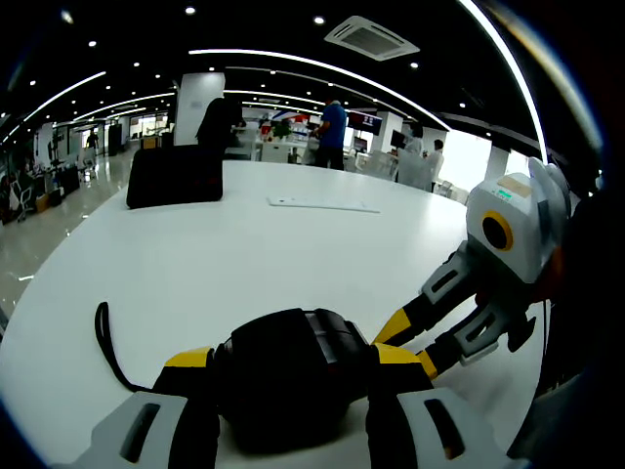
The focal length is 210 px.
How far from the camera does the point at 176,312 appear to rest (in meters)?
0.166

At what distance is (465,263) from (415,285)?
0.136 m

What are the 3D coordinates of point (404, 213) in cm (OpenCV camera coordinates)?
(31.4, -10.5, 57.8)

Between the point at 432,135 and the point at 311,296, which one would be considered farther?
the point at 432,135

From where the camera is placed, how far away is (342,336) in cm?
8.7

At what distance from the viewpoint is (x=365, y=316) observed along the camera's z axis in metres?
0.206

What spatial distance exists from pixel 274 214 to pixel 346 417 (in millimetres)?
348

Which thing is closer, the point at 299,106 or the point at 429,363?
the point at 429,363

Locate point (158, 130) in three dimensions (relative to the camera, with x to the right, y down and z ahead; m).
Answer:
(-3.980, -3.247, 4.056)

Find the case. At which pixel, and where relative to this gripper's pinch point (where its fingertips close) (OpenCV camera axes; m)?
(284, 375), offset (-0.010, -0.010, -0.047)

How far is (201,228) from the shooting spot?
30.7cm

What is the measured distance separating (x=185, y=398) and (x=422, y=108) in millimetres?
5797

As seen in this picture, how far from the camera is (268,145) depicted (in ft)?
9.344

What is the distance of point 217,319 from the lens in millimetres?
172

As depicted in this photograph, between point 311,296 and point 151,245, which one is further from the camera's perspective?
point 151,245

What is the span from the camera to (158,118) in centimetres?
393.6

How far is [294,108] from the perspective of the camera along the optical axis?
16.764ft

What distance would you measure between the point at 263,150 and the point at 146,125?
4.435m
